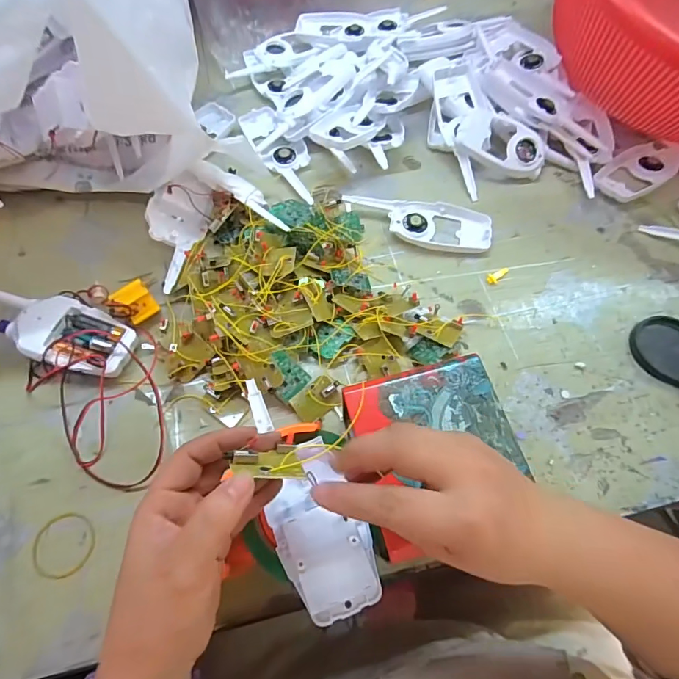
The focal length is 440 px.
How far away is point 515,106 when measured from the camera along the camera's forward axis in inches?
20.41

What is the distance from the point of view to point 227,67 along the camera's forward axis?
1.982ft

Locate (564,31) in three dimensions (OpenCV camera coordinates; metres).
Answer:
(0.277, -0.379, 0.525)

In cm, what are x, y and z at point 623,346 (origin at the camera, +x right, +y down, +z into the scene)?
(28.0, 0.6, 43.5)

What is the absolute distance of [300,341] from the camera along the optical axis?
0.421 meters

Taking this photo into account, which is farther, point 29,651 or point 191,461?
point 29,651

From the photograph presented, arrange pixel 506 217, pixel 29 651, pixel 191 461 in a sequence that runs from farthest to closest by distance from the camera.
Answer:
pixel 506 217 → pixel 29 651 → pixel 191 461

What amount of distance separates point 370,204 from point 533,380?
253 mm

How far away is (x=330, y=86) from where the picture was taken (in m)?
0.521

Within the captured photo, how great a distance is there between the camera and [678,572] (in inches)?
9.75

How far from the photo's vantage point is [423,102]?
0.557 metres

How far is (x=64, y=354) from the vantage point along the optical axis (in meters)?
0.394

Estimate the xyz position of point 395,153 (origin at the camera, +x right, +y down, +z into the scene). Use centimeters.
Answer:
(7.1, -23.6, 54.5)

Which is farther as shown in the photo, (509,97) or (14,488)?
(509,97)

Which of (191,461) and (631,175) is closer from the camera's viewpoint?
(191,461)

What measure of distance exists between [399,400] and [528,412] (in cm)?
16.1

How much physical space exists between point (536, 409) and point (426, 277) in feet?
0.559

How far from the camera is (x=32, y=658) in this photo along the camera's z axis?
340 mm

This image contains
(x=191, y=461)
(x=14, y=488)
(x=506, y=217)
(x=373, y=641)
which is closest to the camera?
(x=191, y=461)

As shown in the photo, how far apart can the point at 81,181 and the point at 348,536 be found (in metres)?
0.461

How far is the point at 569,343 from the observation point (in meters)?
0.438

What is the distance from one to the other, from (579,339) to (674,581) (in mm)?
245

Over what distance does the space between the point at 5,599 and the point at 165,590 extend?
242 millimetres
